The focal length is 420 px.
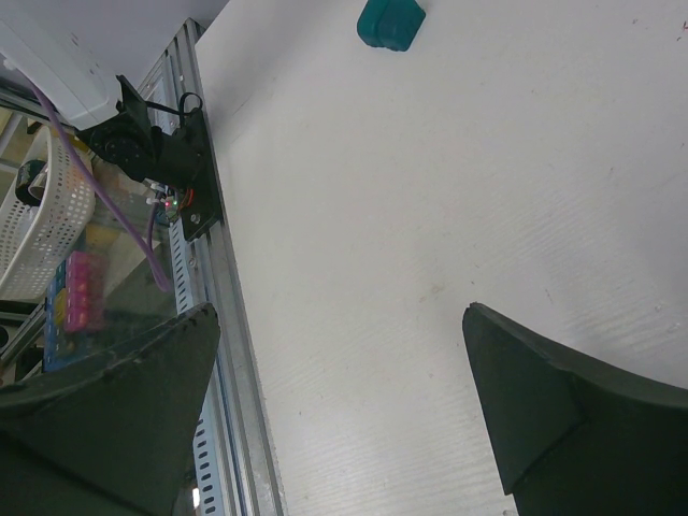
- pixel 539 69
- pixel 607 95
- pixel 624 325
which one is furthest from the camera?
pixel 539 69

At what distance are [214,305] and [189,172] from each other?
0.587 ft

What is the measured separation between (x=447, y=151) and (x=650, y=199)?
0.141m

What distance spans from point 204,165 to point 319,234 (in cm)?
23.5

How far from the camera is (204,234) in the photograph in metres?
0.525

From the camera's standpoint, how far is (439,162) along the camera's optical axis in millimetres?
331

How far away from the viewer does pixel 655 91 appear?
247 millimetres

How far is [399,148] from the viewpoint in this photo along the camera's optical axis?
1.176ft

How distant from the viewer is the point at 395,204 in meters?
0.350

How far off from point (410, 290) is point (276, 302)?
5.90 inches

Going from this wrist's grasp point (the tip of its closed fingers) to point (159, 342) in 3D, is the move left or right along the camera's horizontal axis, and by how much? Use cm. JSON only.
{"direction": "left", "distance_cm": 4.5}

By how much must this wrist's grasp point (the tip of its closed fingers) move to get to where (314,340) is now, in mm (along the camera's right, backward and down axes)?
(-26, -225, 53)

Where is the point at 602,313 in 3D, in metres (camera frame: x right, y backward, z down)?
(0.149, -0.241, 0.030)

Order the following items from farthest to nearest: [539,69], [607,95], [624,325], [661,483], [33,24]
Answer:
[33,24], [539,69], [607,95], [624,325], [661,483]

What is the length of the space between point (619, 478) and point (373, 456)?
0.892 feet

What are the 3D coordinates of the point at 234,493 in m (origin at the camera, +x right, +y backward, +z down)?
(-0.106, -0.398, 0.223)

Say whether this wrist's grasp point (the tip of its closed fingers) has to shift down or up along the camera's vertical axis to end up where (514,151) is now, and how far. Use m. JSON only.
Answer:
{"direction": "up", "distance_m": 0.095}

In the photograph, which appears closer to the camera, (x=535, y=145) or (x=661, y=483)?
(x=661, y=483)

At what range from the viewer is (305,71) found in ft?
1.521

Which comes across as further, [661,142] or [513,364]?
[661,142]

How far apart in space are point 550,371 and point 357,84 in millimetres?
377

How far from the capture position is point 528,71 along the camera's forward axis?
0.300 m

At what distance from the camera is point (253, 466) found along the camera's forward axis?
0.391m

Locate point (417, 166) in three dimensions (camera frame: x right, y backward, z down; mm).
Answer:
(59, -344, -78)

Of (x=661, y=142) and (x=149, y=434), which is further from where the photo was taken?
(x=661, y=142)

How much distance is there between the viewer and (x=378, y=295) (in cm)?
34.1

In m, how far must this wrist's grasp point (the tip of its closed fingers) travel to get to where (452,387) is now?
0.171
